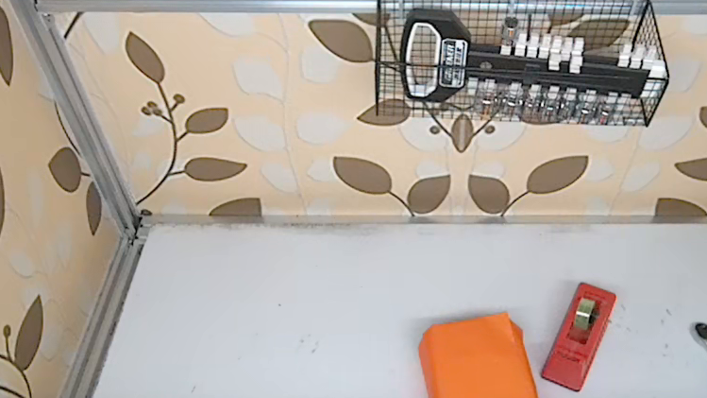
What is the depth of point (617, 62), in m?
0.837
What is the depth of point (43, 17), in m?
0.951
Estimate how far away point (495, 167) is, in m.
1.180
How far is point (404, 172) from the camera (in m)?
1.187
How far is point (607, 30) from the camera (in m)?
0.959
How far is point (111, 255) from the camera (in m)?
1.243
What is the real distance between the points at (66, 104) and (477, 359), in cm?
72.8
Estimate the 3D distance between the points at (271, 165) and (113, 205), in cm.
29.2
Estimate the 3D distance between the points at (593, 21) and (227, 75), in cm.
53.3
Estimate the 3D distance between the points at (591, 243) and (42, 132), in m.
0.898
